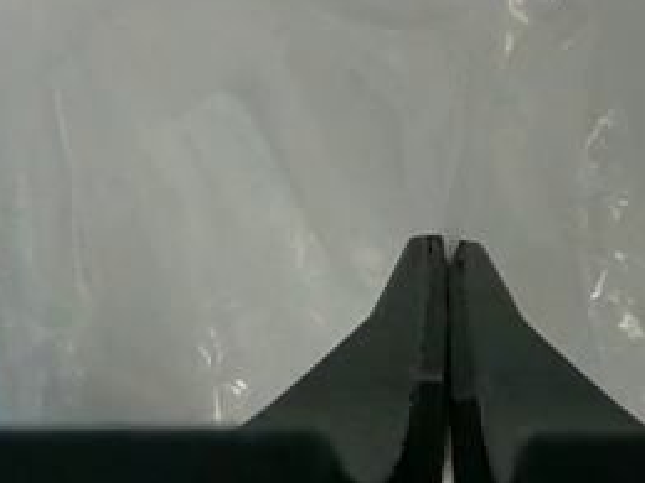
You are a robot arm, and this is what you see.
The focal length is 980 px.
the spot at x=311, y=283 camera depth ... 0.250 meters.
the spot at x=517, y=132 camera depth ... 0.203 meters.
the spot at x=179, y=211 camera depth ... 0.273 meters.
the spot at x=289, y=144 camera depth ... 0.243 meters.
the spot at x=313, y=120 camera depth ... 0.236 meters.
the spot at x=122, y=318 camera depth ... 0.296 meters.
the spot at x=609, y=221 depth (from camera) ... 0.195 meters.
